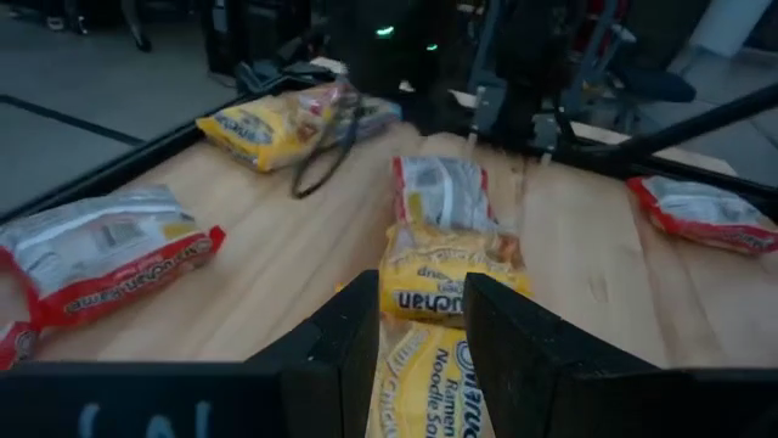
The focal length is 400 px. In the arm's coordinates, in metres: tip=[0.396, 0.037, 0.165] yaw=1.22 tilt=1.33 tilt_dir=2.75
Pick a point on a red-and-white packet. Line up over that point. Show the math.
Red-and-white packet: at (101, 250)
Spot straight below the gripper: below the image
Error right in the image ≈ -0.198 m
Error up in the image ≈ 0.133 m
Image right, in the arm's axes = (cos(yaw), sin(yaw)) = (cos(1.22), sin(1.22)) = (0.344, 0.939)
Image up, in the arm's axes = (-sin(yaw), cos(yaw)) = (-0.939, 0.344)
Move = error right * image right + error up * image up = -0.198 * (0.344, 0.939) + 0.133 * (-0.939, 0.344) = (-0.193, -0.140) m
Target = tip + move = (0.396, 0.037) + (-0.193, -0.140) = (0.203, -0.103) m
Distance to move = sqrt((-0.193)^2 + (-0.140)^2) = 0.238 m
Lined up before the move (within 0.02 m)? 0.238 >= 0.02, so no
